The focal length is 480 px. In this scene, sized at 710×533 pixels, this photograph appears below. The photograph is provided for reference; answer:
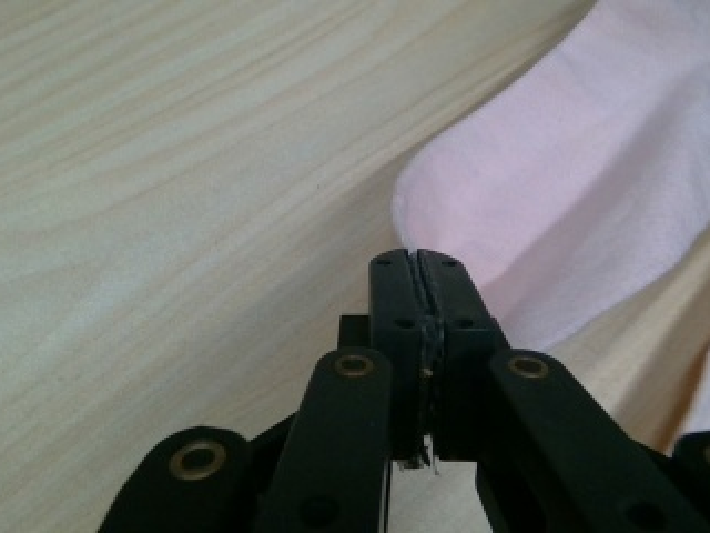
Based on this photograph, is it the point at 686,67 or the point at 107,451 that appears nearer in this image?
the point at 107,451

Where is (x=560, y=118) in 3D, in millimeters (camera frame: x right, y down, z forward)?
(70, -51, 162)

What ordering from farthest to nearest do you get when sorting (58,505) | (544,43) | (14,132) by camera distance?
(544,43)
(14,132)
(58,505)

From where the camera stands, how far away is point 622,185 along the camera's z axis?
15.3cm

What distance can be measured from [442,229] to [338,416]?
0.298ft

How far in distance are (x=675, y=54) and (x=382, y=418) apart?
0.577 feet

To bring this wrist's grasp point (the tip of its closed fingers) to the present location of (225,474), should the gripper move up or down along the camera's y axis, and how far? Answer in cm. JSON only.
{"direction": "down", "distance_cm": 1.7}

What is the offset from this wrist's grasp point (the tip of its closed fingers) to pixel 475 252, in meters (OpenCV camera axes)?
(0.023, -0.012, 0.032)

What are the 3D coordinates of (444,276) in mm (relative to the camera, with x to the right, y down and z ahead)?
(19, 2, 98)

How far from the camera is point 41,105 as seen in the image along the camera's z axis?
0.493 ft

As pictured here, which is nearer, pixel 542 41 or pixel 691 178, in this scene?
pixel 691 178

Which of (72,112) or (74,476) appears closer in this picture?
(74,476)

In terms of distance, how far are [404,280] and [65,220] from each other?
0.105 m

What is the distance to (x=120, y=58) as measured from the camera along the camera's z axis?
6.22 inches

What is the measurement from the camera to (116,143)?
0.150 m

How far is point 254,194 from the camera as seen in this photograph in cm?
15.1

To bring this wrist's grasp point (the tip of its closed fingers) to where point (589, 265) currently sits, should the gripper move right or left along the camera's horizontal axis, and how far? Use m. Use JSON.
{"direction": "right", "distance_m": 0.056}

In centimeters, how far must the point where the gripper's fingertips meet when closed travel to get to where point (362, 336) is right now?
2.6

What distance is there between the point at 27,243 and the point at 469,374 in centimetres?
12.8

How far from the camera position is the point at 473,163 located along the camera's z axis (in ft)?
0.505

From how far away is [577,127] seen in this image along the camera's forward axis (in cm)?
16.1

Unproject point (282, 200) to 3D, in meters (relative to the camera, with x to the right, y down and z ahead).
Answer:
(-0.022, -0.020, 0.151)

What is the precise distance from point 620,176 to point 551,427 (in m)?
0.124

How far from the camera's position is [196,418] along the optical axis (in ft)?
0.430

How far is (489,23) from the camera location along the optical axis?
18.1 centimetres

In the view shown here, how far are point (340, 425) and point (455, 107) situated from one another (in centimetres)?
13.7

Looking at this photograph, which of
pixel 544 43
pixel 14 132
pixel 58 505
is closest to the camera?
pixel 58 505
